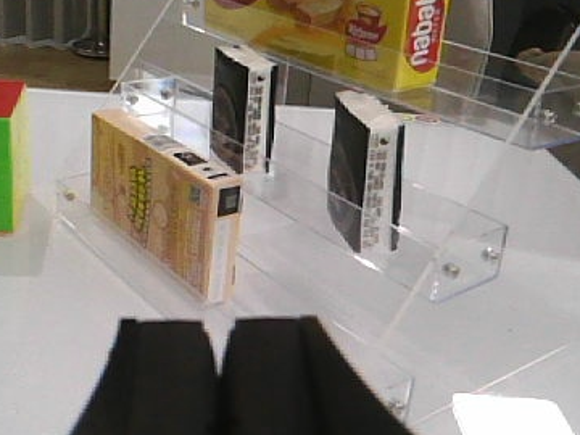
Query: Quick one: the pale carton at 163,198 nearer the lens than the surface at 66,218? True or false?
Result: True
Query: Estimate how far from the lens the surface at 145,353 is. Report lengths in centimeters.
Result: The depth is 10.3 centimeters.
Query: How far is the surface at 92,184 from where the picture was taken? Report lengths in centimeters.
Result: 58.3 centimeters.
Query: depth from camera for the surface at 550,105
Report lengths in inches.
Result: That's 16.2 inches.
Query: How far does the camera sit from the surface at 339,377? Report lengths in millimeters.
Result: It's 98 millimeters away.
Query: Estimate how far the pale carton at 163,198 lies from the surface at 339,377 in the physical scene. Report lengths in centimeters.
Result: I'd say 42.3 centimeters.
